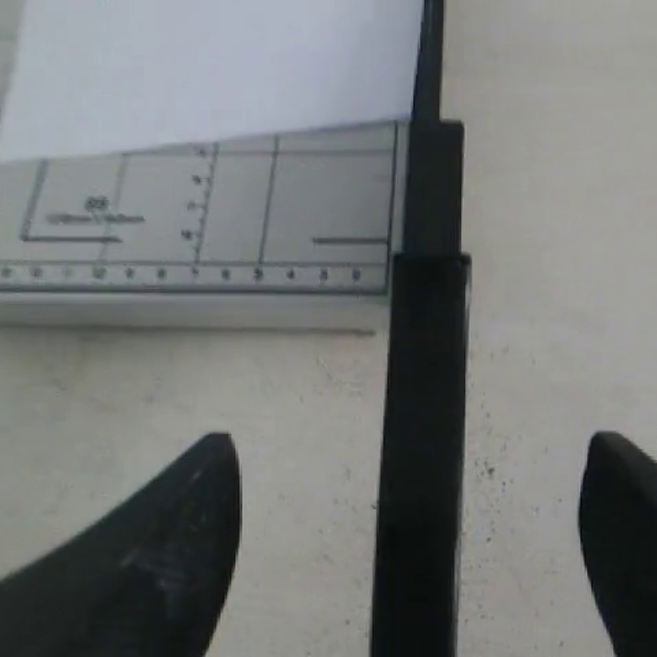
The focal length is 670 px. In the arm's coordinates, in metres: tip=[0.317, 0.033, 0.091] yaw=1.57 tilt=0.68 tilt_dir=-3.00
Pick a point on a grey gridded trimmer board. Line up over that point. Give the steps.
Grey gridded trimmer board: pixel (270, 232)
Spot straight below the gripper: (423, 486)
Offset right in the image ≈ -0.051 m
Offset up in the image ≈ 0.078 m
Image right, in the arm's axes = (cos(yaw), sin(yaw)) = (cos(1.57), sin(1.57)) = (0.001, 1.000)
Image up, in the arm's axes = (-sin(yaw), cos(yaw)) = (-1.000, 0.001)
Move = offset right · image right + offset up · image up = -0.051 · (0.001, 1.000) + 0.078 · (-1.000, 0.001) = (-0.078, -0.051) m
Goal = tip + move = (0.317, 0.033) + (-0.078, -0.051) = (0.239, -0.018) m
Length of the move = √((-0.078)² + (-0.051)²) = 0.093 m
Lined up to begin with (within 0.02 m)? 0.093 ≥ 0.02, so no
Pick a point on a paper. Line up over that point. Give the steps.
Paper: pixel (118, 75)
Spot straight below the gripper: (423, 486)
Offset right in the image ≈ -0.111 m
Offset up in the image ≈ 0.140 m
Image right, in the arm's axes = (cos(yaw), sin(yaw)) = (cos(1.57), sin(1.57)) = (0.001, 1.000)
Image up, in the arm's axes = (-sin(yaw), cos(yaw)) = (-1.000, 0.001)
Move = offset right · image right + offset up · image up = -0.111 · (0.001, 1.000) + 0.140 · (-1.000, 0.001) = (-0.140, -0.111) m
Goal = tip + move = (0.317, 0.033) + (-0.140, -0.111) = (0.177, -0.078) m
Length of the move = √((-0.140)² + (-0.111)²) = 0.179 m
Lined up to begin with (within 0.02 m)? 0.179 ≥ 0.02, so no
